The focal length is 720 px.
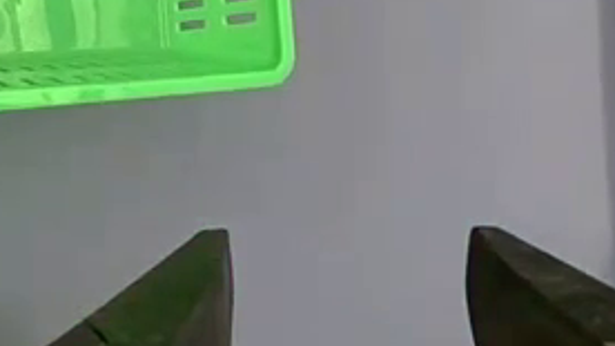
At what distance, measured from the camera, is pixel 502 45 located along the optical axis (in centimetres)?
36.1

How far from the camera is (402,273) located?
0.329m

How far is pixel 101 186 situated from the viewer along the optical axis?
24.3cm

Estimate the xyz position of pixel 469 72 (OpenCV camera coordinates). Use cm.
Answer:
(7.6, -4.8, 34.7)

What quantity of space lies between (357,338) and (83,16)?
175mm

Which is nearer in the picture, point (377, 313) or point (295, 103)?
point (295, 103)

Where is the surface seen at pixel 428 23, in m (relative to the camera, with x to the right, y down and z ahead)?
(0.055, -0.068, 0.329)

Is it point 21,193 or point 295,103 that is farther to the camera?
point 295,103

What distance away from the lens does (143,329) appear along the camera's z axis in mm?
73

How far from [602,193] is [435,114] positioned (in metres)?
0.142

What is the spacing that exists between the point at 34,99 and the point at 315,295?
0.161m

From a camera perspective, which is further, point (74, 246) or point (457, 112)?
point (457, 112)

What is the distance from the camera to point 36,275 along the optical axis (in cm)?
23.1

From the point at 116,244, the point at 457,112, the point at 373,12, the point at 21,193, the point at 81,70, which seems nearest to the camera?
the point at 81,70

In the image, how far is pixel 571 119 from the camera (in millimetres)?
398

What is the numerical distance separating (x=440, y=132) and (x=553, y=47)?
0.312ft

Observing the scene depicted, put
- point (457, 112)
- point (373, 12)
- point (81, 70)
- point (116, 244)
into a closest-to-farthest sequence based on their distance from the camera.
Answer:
1. point (81, 70)
2. point (116, 244)
3. point (373, 12)
4. point (457, 112)

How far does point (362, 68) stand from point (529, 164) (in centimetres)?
12.2

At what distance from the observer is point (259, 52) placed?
221 millimetres

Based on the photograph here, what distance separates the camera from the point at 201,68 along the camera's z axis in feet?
0.707

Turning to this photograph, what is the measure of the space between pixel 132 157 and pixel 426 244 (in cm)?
15.0

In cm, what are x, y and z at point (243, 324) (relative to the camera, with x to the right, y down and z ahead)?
(-2.5, 5.8, 28.0)

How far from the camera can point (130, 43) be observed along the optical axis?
0.242 meters
